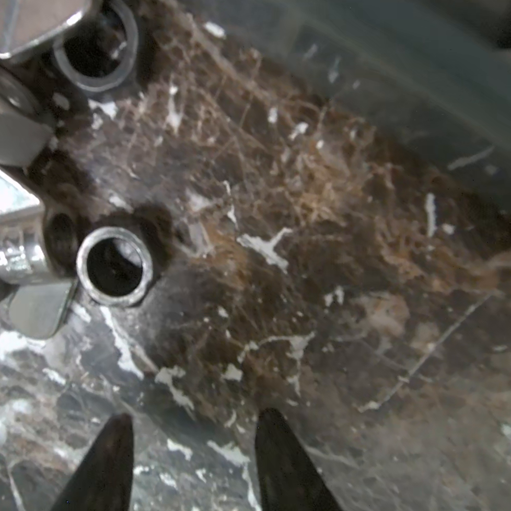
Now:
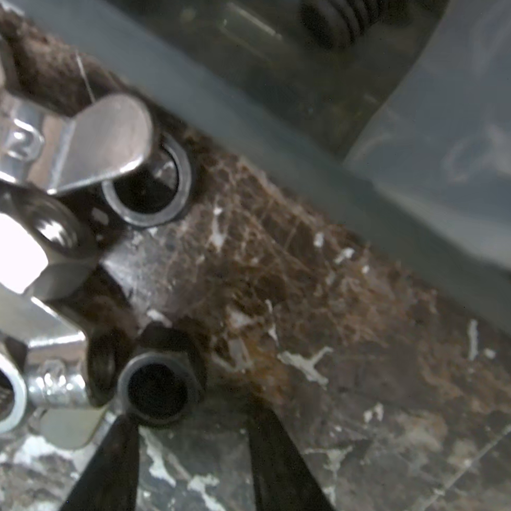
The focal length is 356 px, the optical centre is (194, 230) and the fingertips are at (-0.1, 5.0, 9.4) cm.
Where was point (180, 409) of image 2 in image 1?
[138, 286]
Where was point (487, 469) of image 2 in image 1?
[451, 353]
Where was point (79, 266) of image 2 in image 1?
[33, 129]
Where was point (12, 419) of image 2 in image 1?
out of view
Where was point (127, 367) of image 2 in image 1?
[85, 242]
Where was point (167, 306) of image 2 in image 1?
[128, 191]
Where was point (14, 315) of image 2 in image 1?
out of view
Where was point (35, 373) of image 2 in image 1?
out of view
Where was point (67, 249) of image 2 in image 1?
[19, 109]
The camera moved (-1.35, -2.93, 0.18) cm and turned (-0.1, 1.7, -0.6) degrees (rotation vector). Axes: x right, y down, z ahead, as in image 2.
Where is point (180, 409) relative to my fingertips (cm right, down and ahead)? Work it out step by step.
Match in image 1: (138, 286)
Lens distortion: small
With the camera's turn undone = (138, 286) rotated by (0.1, -1.7, 0.6) degrees = (127, 285)
Shift in y = 285 − 409 = -124 px
Pixels from centre = 285 − 230 = 55 px
Depth = (focal length × move down − pixels from centre × move ahead) / shift = (356 × (-2.93) − 55 × 0.18) / (-124) = (-1043.08 − 9.9) / (-124) = -1052.98 / (-124) = 8.5 cm
Right of the camera ≈ -0.3 cm
Down from the camera ≈ 4.0 cm
Offset = (right, down, depth) − fingertips = (-0.3, 4.0, 8.5) − (-0.1, 5.0, 9.4) = (-0.2, -1.0, -0.9) cm
Would closing now pinch that exact spot? maybe
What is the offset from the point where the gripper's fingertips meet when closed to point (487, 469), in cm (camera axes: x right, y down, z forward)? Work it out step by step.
Match in image 1: (451, 353)
Lens distortion: small
With the camera's turn undone = (451, 353) rotated by (0.1, -1.7, 0.6) degrees = (434, 352)
Shift in y = 352 − 469 = -117 px
Pixels from centre = 352 − 230 = 122 px
Depth = (focal length × move down − pixels from centre × move ahead) / shift = (356 × (-2.93) − 122 × 0.18) / (-117) = (-1043.08 − 21.96) / (-117) = -1065.04 / (-117) = 9.1 cm
Right of the camera ≈ 7.5 cm
Down from the camera ≈ 5.7 cm
Offset = (right, down, depth) − fingertips = (7.5, 5.7, 9.1) − (-0.1, 5.0, 9.4) = (7.6, 0.7, -0.3) cm
Would closing now pinch that exact spot? no
